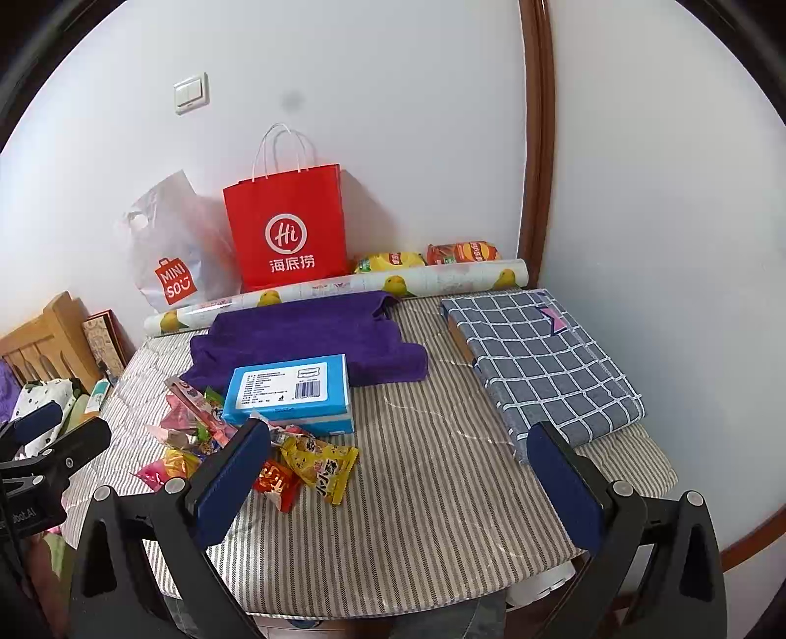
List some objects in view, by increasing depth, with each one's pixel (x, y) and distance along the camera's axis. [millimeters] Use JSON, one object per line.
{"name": "yellow snack packet", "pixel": [177, 462], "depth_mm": 233}
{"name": "red snack packet", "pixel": [278, 483], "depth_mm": 275}
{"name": "yellow snack packet", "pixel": [325, 467], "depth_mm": 283}
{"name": "red snack packet", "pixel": [179, 418], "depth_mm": 310}
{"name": "blue tissue box", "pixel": [312, 394], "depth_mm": 330}
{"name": "gray checkered folded cloth", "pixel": [533, 361], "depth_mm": 415}
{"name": "white plastic bag", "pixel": [181, 248], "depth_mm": 468}
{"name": "red paper bag", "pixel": [288, 227], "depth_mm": 530}
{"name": "purple towel", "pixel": [357, 326], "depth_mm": 534}
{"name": "white patterned roll", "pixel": [456, 278], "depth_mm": 604}
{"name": "yellow chip bag", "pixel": [378, 262], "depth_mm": 650}
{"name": "red snack packet", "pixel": [478, 250], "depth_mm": 686}

